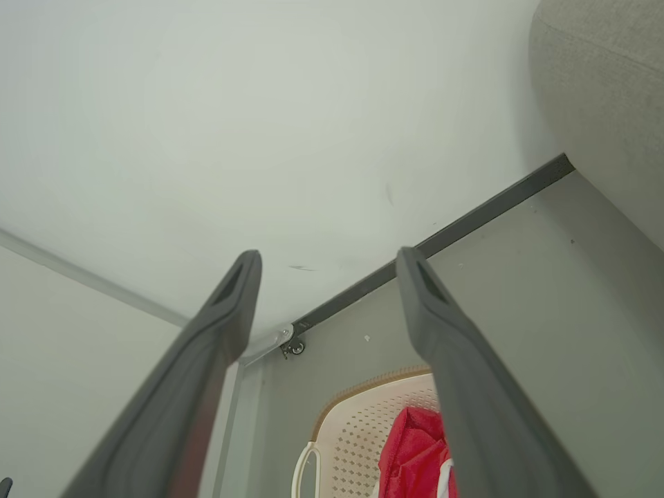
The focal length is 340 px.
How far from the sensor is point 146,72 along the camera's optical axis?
0.468m

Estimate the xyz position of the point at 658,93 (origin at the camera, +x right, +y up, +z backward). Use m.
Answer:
(0.224, 0.107, -0.236)

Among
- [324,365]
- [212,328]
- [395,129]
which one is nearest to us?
[212,328]

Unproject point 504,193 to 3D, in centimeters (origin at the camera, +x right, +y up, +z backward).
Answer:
(31.7, 10.3, -64.7)

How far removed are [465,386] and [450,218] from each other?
0.654 m

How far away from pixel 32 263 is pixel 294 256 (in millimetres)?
552

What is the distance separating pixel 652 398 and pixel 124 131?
2.630ft

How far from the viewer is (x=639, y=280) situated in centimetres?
47.4

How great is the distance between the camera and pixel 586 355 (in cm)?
47.1

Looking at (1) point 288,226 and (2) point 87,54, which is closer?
(2) point 87,54

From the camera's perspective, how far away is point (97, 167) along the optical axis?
56.9 cm

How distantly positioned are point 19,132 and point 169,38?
31.9cm

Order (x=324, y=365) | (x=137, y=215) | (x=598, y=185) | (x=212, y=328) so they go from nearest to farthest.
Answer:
(x=212, y=328) → (x=598, y=185) → (x=137, y=215) → (x=324, y=365)

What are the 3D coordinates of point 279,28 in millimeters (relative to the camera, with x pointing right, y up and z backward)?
(-69, 290, -440)

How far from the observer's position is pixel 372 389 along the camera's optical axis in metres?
0.511

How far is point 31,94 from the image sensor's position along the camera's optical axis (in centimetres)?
47.7

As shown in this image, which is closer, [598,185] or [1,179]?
[598,185]

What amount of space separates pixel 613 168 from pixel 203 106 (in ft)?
1.694

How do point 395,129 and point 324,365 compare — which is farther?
point 324,365

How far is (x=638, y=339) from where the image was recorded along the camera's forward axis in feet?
1.446

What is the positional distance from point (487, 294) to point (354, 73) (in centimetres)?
43.0

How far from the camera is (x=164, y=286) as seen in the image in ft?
2.588

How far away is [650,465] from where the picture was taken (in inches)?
14.69
